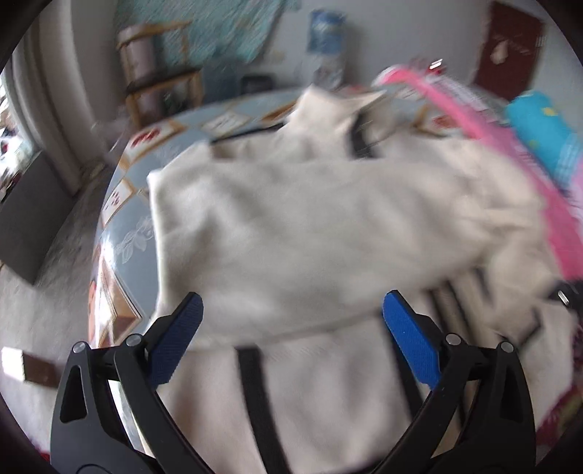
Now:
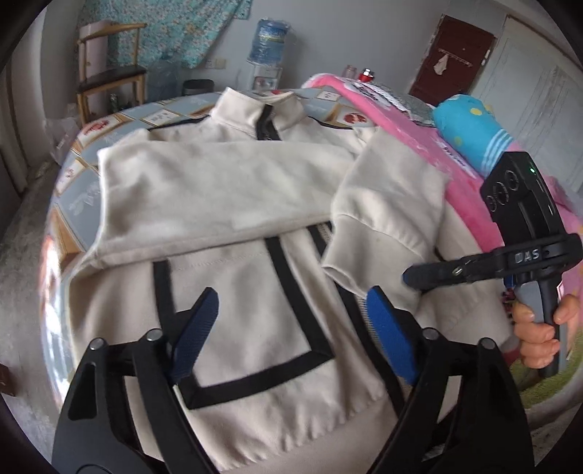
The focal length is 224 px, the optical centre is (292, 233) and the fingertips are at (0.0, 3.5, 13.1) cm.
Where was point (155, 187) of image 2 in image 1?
[229, 231]
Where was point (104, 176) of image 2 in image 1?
[156, 214]
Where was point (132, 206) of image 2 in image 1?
[200, 262]
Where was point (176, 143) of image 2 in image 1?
[250, 164]
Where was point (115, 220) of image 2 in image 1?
[178, 285]
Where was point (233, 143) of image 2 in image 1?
[323, 164]
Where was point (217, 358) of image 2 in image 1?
[316, 453]
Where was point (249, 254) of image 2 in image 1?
[361, 336]
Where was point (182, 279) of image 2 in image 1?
[277, 371]
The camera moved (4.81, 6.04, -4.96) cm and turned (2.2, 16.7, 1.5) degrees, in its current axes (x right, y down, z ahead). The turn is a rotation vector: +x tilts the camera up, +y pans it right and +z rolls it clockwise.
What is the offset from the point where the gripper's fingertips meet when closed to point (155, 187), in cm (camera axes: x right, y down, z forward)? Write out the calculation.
Match in image 1: (229, 231)
Lens distortion: too large to triangulate
Estimated depth: about 20.4 cm
Right of the camera: about -14.7 cm
Down from the camera: about -4.9 cm
Offset = (right, down, depth) - fingertips = (-14.7, -4.9, 20.4) - (0.0, 3.5, 13.1) = (-14.7, -8.4, 7.3) cm
Between the fingers? no
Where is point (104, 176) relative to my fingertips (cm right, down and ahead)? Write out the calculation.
Match in image 1: (156, 214)
Lens distortion: too large to triangulate
Estimated depth: about 20.1 cm
Right of the camera: about -23.7 cm
Down from the camera: about -7.2 cm
Offset = (right, down, depth) - fingertips = (-23.7, -7.2, 20.1) - (0.0, 3.5, 13.1) = (-23.7, -10.7, 7.0) cm
Between the fingers? no
